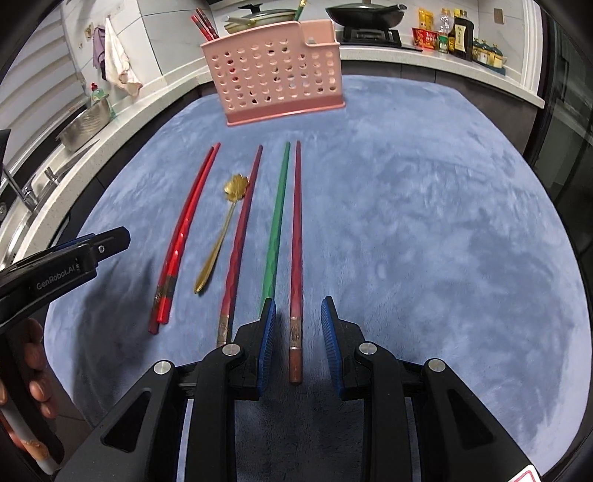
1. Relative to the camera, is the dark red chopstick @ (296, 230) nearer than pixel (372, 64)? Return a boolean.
True
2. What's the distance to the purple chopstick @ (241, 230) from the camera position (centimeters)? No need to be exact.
Looks like 18 centimeters.
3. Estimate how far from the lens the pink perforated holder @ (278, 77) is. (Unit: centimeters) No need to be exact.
Roughly 25 centimeters.
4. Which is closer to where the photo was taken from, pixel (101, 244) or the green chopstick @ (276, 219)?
Pixel (101, 244) is closer to the camera.
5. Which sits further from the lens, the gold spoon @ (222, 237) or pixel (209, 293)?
The gold spoon @ (222, 237) lies farther out.
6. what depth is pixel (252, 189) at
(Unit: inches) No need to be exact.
The depth is 8 inches.
